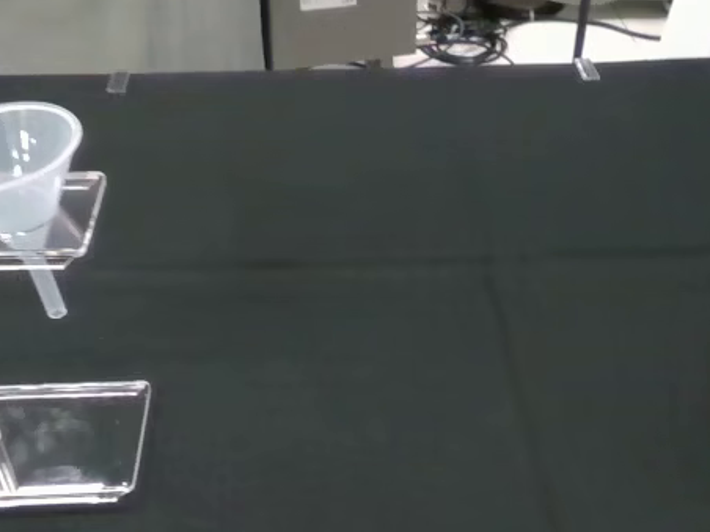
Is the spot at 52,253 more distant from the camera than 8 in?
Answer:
Yes
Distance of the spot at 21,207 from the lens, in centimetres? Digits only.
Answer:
48.0
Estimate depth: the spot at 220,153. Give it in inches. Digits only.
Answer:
36.0
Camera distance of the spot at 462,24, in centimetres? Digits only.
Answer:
262.8
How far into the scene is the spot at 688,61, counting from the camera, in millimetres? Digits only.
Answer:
1067
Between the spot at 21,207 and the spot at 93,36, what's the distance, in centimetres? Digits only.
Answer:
122.7
